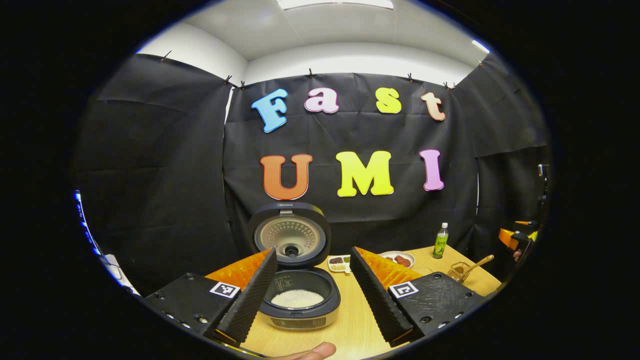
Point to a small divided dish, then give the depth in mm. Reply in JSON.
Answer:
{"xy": [339, 264], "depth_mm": 705}

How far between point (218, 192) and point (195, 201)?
7.13 inches

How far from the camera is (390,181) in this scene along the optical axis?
2.967 ft

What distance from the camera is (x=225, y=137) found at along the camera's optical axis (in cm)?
92.9

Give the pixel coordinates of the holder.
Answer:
(456,271)

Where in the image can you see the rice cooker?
(300, 312)

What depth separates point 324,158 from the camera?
36.60 inches

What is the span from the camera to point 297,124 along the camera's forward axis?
3.080 feet

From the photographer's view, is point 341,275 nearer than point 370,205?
Yes

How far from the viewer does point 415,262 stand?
57.7 centimetres

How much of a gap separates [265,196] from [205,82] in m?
1.00

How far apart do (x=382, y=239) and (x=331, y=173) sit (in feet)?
1.88

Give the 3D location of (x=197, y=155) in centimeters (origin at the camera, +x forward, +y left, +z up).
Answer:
(71.3, 69.8, 17.4)

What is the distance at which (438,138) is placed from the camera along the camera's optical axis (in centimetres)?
85.5

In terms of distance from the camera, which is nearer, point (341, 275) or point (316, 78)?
point (341, 275)

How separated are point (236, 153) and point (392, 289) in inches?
42.13

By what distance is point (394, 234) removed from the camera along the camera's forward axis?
0.89 metres

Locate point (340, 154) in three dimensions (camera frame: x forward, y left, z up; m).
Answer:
(0.929, -0.131, 0.190)

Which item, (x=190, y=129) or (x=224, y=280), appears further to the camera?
(x=190, y=129)

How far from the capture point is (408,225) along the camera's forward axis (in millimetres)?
884
